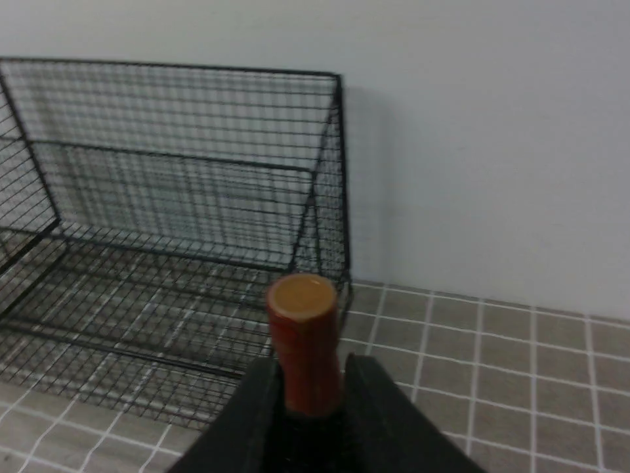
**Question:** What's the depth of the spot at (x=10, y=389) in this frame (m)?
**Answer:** 0.556 m.

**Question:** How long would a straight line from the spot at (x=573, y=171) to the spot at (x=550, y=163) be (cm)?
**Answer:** 2.0 cm.

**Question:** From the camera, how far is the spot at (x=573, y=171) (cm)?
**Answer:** 52.9 cm.

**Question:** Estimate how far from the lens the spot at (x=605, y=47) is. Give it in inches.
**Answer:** 18.3 in.

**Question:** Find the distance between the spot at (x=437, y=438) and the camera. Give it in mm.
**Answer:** 84 mm.

